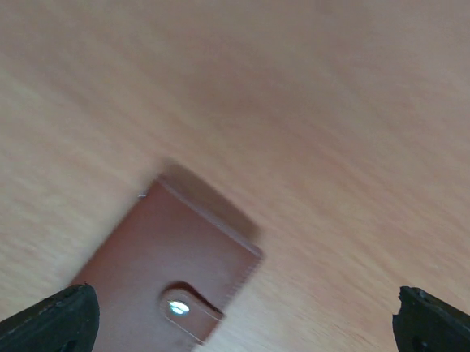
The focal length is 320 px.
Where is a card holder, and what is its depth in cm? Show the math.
Position in the image: (166, 275)
Opposite edges: (102, 244), (211, 332)
Span in the image = √((211 - 102)² + (332 - 244)²) = 140 px
True span ≈ 7.9 cm
Depth = focal length · true span / span in the image = 320 · 7.9 / 140 = 18.1 cm
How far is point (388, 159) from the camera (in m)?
0.206
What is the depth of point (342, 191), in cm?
20.4
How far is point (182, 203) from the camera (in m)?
0.175
